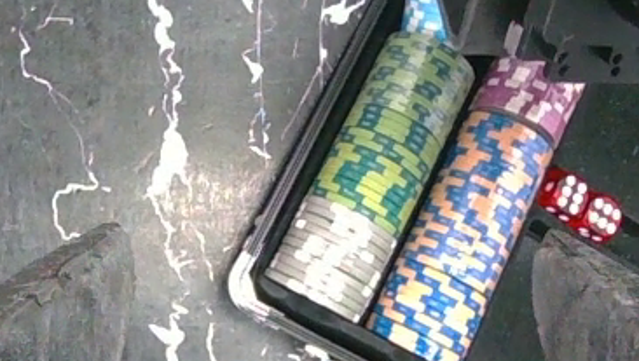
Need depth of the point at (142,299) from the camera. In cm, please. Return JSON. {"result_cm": 30.4}
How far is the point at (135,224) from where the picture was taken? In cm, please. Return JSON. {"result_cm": 30.7}
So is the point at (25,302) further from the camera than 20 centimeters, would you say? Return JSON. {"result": false}
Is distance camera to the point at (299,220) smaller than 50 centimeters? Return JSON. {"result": true}
